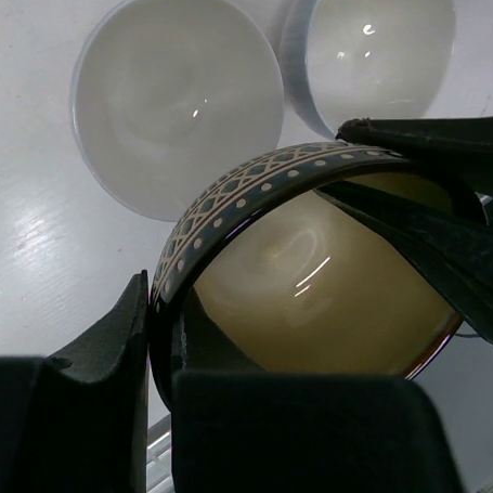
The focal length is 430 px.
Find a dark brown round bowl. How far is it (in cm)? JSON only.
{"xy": [279, 176], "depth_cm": 11.1}
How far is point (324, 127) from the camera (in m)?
0.258
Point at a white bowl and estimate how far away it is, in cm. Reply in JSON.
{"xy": [178, 100], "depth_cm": 27.9}
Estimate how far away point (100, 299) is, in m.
0.305
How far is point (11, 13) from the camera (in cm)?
22.9
